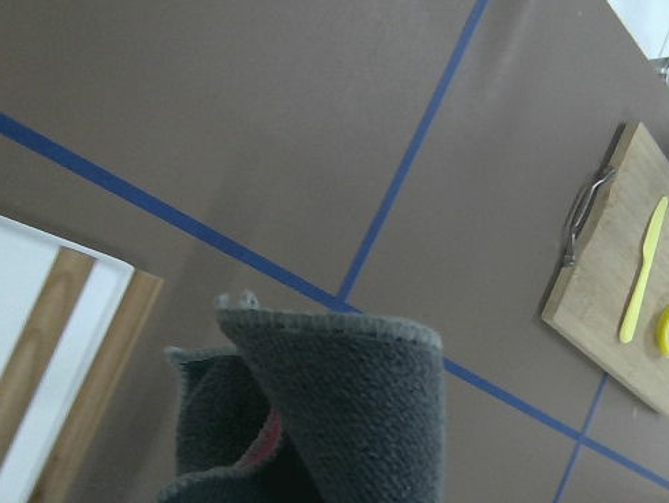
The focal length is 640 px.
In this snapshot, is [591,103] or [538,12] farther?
[591,103]

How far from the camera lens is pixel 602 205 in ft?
2.157

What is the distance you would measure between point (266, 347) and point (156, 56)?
0.315 metres

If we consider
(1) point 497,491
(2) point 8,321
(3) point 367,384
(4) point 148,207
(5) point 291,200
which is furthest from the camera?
(1) point 497,491

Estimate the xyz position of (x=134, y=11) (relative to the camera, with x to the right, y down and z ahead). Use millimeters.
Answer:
(-118, -142, 383)

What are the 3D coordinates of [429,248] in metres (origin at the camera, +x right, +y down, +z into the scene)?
(0.082, -0.003, 0.543)

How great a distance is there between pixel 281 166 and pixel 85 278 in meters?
0.213

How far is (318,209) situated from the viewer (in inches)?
18.67

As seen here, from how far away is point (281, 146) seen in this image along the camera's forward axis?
45.0 centimetres

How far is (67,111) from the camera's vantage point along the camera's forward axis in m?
0.369

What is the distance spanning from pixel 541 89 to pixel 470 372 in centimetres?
27.6

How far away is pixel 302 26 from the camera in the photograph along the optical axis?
1.468 ft

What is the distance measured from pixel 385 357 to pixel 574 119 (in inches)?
23.00

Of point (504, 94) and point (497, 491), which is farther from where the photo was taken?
point (497, 491)

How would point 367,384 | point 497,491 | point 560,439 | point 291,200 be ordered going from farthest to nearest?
point 560,439
point 497,491
point 291,200
point 367,384

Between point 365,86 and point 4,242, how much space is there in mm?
269

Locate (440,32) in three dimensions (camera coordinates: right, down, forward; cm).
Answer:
(8.6, -17.8, 51.9)

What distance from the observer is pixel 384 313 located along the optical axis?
524mm

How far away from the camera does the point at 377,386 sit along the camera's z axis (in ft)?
0.383

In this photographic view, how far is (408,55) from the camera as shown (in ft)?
1.653

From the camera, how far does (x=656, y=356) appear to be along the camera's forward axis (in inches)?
29.83

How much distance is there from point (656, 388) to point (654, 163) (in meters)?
0.282

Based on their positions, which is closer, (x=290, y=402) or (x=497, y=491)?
(x=290, y=402)
